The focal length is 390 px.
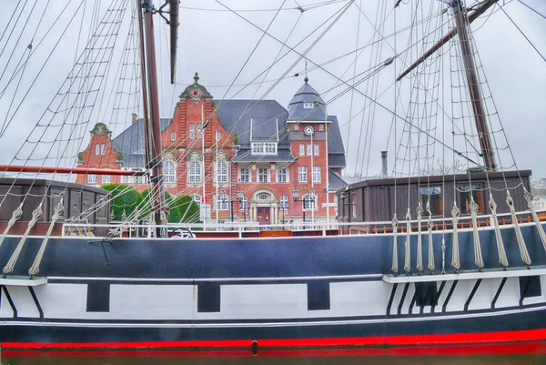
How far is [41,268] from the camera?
6.73 metres

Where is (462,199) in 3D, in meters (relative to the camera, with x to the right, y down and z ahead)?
(3.77, 0.34, 7.74)

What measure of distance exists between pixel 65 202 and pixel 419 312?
7.12 metres

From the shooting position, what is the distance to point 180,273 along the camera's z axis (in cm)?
681

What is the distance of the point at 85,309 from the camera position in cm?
674

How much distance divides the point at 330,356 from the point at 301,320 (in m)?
0.81

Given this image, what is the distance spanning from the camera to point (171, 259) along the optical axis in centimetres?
683

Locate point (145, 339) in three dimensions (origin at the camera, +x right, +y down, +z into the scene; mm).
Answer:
(-2222, 2720, 6777)

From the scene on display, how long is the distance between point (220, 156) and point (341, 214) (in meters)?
22.1

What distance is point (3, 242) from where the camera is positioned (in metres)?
6.84

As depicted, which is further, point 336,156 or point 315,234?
point 336,156

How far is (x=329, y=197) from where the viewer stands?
1330 inches

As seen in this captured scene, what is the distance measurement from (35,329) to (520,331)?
27.4 feet

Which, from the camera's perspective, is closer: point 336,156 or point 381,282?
point 381,282

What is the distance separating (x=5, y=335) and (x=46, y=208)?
7.41ft

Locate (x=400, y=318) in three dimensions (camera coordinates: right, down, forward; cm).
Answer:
(222, 236, 678)

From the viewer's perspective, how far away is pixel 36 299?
669 centimetres

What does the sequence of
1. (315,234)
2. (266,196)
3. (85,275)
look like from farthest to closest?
(266,196)
(315,234)
(85,275)

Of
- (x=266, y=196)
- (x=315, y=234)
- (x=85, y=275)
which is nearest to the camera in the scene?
(x=85, y=275)

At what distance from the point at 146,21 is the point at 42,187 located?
14.8ft

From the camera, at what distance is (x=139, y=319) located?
22.1 feet

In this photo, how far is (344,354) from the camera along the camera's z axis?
6816 mm
